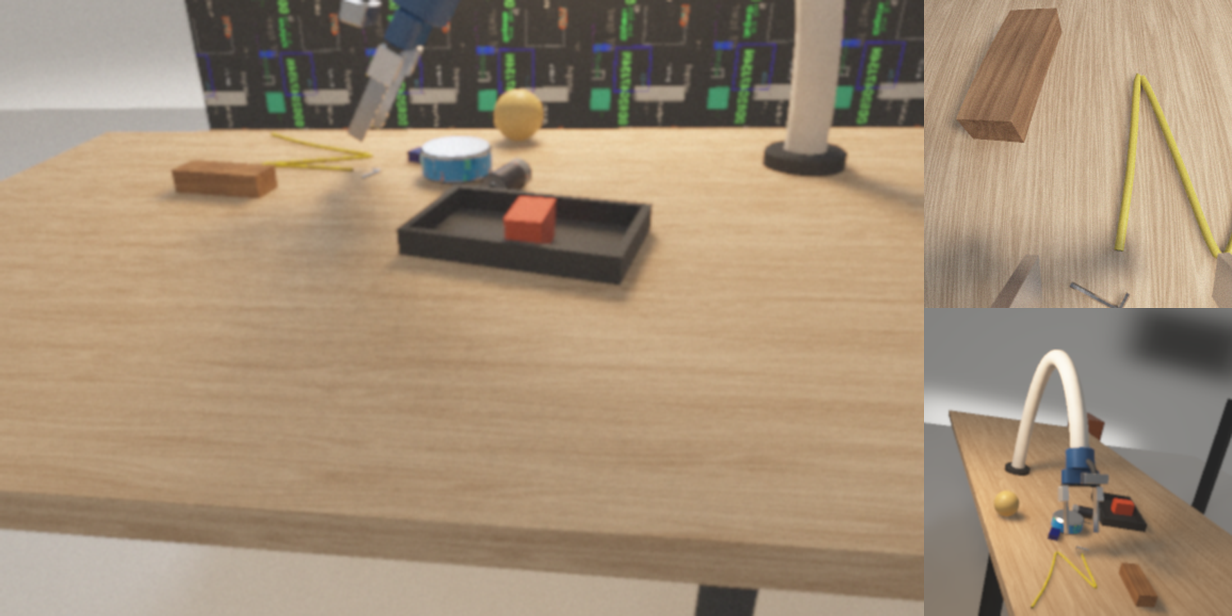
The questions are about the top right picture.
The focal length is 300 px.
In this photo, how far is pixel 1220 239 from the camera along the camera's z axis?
0.155m

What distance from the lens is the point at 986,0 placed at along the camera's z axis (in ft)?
0.978

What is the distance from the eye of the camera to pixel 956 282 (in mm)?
166

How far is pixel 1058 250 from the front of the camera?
167 millimetres

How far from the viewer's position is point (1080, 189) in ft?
0.598

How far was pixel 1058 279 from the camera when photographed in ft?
0.522

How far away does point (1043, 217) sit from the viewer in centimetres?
17.7

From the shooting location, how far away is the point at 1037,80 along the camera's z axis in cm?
21.2

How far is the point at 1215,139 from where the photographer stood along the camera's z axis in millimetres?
184
